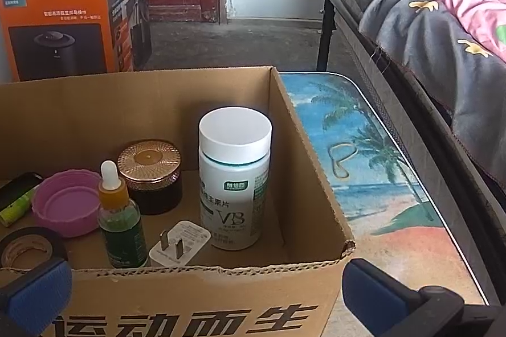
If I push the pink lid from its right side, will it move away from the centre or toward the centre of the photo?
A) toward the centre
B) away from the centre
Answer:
B
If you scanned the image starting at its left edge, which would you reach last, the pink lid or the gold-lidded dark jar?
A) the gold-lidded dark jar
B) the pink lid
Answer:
A
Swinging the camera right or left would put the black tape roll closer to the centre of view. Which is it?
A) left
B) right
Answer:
A
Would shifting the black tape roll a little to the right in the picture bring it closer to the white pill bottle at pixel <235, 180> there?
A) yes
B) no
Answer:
A
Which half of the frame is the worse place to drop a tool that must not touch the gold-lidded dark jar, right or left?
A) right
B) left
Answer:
B
